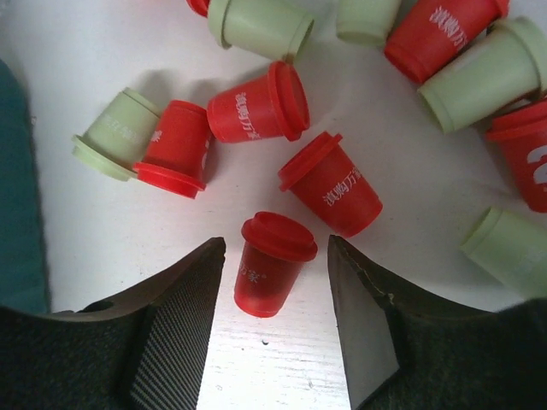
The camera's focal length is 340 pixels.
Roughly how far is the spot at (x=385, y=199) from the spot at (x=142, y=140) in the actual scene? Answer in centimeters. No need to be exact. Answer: 12 cm.
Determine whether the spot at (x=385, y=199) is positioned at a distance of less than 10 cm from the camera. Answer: No.
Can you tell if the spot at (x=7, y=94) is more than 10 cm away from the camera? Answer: Yes.
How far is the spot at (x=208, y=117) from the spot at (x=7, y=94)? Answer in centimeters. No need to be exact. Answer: 13 cm.
